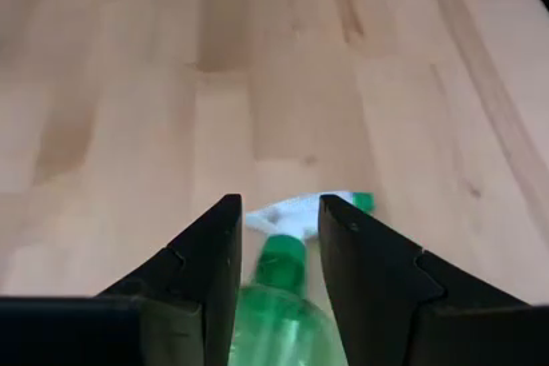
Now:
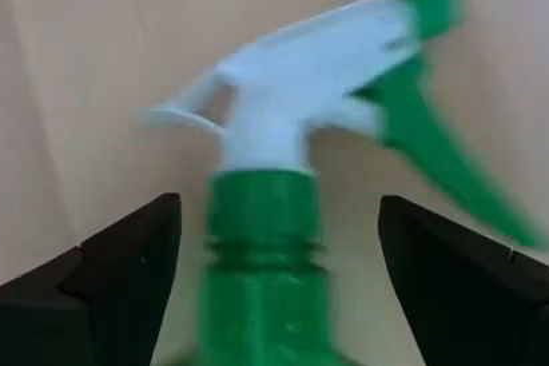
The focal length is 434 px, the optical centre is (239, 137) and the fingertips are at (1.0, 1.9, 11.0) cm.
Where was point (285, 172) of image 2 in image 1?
[292, 239]
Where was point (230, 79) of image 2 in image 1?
[278, 209]
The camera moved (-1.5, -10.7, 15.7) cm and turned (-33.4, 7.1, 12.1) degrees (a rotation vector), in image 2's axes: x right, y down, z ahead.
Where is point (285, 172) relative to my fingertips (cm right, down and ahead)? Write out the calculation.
Match in image 1: (292, 239)
Lens distortion: small
With the camera's turn undone = (292, 239) rotated by (33.4, -7.1, -12.1) degrees = (231, -29)
Shift in y = -29 - 172 = -201 px
Pixels from centre = -29 - 137 = -166 px
Depth = (focal length × move down - pixels from centre × move ahead) / shift = (434 × (-10.7) - (-166) × 15.7) / (-201) = (-4643.8 - (-2606.2)) / (-201) = -2037.6 / (-201) = 10.1 cm
Right of the camera = (x - centre x) × depth / focal length = (285 - 239) × 10.1 / 434 = 1.1 cm
Down from the camera = (y - centre y) × depth / focal length = (172 - 137) × 10.1 / 434 = 0.8 cm
Offset = (right, down, depth) - fingertips = (1.1, 0.8, 10.1) - (1.0, 1.9, 11.0) = (0.1, -1.1, -0.9) cm
Between the fingers? maybe
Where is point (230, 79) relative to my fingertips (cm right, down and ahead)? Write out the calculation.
Match in image 1: (278, 209)
Lens distortion: small
With the camera's turn undone = (278, 209) rotated by (33.4, -7.1, -12.1) degrees = (210, -59)
Shift in y = -59 - 79 = -138 px
Pixels from centre = -59 - 137 = -196 px
Depth = (focal length × move down - pixels from centre × move ahead) / shift = (434 × (-10.7) - (-196) × 15.7) / (-138) = (-4643.8 - (-3077.2)) / (-138) = -1566.6 / (-138) = 11.4 cm
Right of the camera = (x - centre x) × depth / focal length = (230 - 239) × 11.4 / 434 = -0.2 cm
Down from the camera = (y - centre y) × depth / focal length = (79 - 137) × 11.4 / 434 = -1.5 cm
Offset = (right, down, depth) - fingertips = (-0.2, -1.5, 11.4) - (1.0, 1.9, 11.0) = (-1.2, -3.4, 0.4) cm
Between the fingers? no
